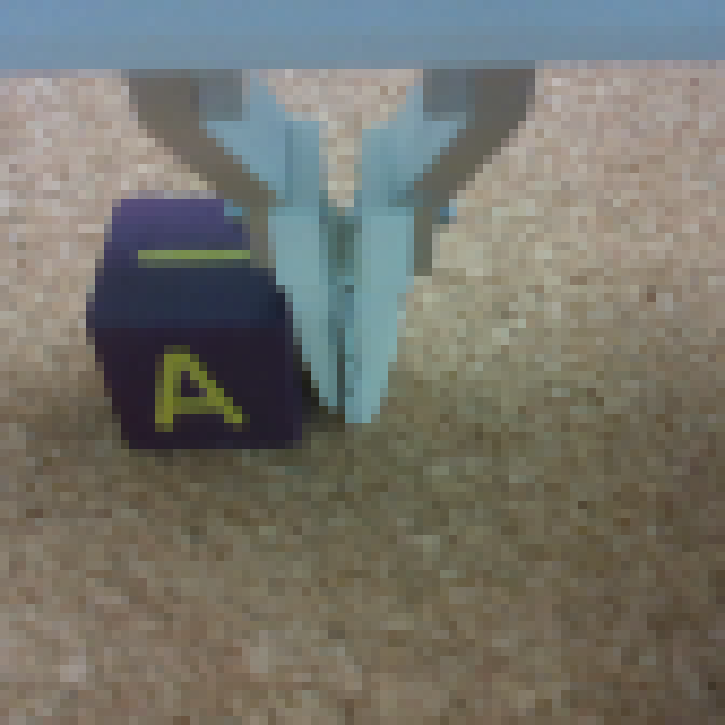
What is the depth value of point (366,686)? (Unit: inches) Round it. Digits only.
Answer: 6
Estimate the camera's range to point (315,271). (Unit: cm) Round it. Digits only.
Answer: 15
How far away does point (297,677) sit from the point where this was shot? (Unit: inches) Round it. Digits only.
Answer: 6
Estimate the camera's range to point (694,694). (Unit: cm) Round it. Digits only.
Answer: 15
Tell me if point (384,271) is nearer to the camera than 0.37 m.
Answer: yes
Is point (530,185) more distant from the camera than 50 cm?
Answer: no
